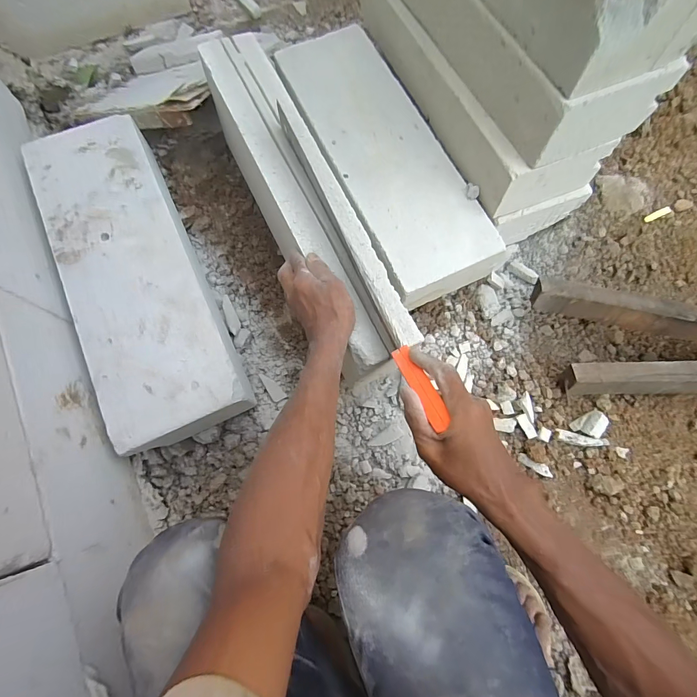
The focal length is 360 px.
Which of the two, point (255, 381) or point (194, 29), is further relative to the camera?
point (194, 29)

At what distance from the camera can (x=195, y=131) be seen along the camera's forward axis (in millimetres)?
790

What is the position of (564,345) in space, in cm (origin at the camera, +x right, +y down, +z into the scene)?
(42.3, -0.7, 71.5)

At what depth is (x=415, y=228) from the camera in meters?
0.633

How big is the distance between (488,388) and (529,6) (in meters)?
0.561

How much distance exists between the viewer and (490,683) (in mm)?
265

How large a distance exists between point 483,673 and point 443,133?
0.786 m

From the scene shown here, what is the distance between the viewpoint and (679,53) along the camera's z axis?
18.83 inches

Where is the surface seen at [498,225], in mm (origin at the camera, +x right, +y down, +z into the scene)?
(271, -223, 659)

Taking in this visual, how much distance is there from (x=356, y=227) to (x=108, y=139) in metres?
0.514

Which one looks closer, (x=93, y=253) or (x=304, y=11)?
(x=93, y=253)

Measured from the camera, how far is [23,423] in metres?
0.426

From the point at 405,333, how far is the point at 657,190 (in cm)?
75.2

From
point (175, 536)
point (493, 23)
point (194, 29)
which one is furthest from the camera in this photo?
point (194, 29)

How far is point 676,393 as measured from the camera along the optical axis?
68.1 cm

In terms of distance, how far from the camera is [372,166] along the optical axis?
26.57 inches

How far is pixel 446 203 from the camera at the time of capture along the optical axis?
2.108ft

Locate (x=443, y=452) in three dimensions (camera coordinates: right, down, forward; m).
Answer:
(0.091, 0.100, 0.351)

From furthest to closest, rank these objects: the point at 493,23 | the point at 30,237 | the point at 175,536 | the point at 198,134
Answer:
the point at 198,134, the point at 30,237, the point at 493,23, the point at 175,536

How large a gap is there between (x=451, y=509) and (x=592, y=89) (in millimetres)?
541

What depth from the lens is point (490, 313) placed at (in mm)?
718

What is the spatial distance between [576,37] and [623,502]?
0.696 meters

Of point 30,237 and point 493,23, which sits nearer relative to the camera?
point 493,23
